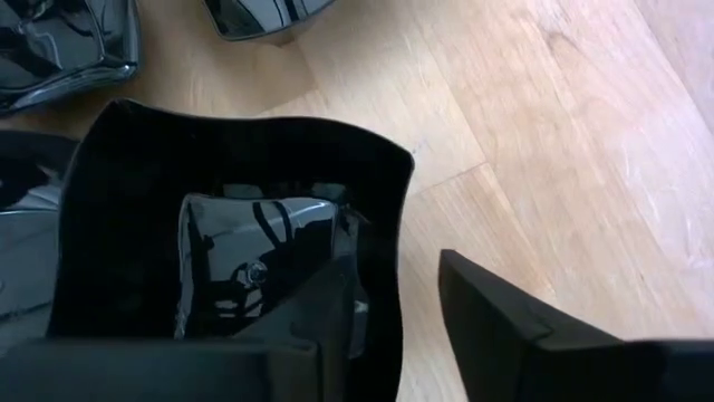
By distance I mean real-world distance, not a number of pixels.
[INFO] measured distance pixel (x=591, y=68) to pixel (x=578, y=293): 3.6 in
[INFO] Distance (pixel (x=288, y=101), pixel (x=321, y=216)): 1.9 in
[INFO] pixel (x=591, y=68) depth: 5.9 in
[INFO] pixel (x=321, y=216) distance from viewpoint: 4.8 in
